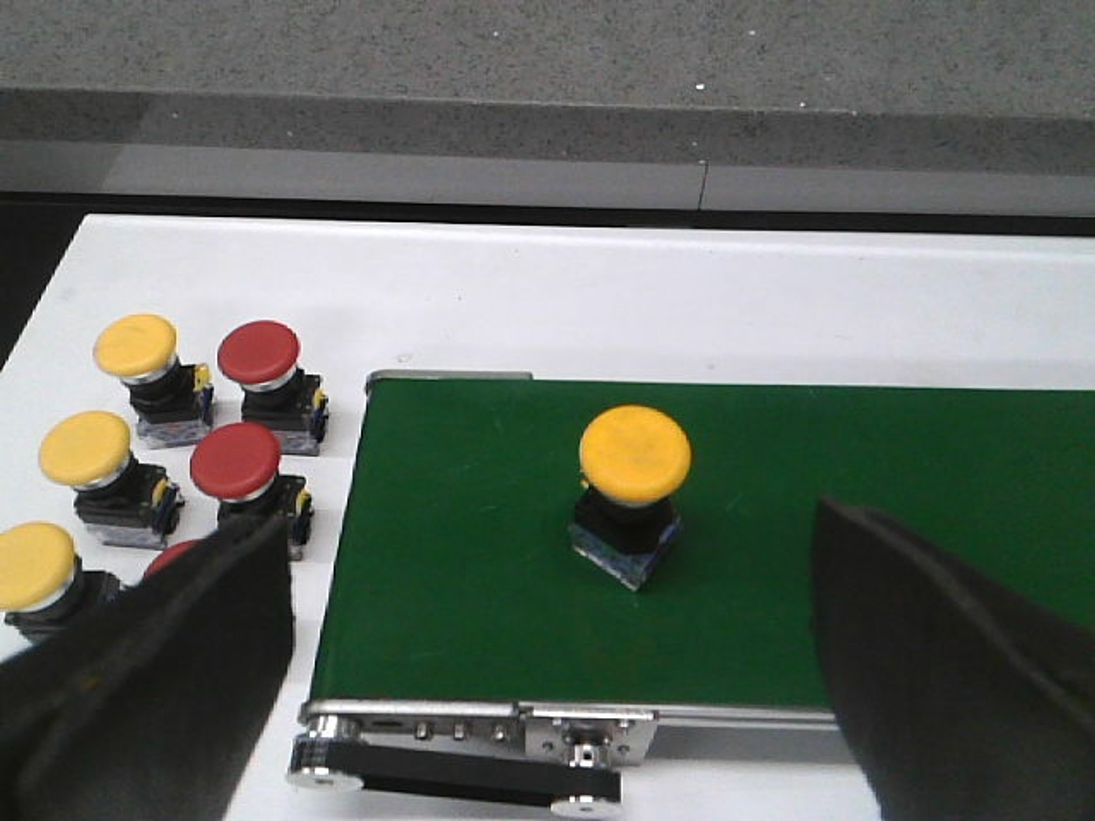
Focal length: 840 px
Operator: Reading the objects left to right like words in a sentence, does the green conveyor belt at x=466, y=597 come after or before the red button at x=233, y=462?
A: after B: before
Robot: A
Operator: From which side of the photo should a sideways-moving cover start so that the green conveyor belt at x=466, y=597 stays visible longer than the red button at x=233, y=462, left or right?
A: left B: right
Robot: A
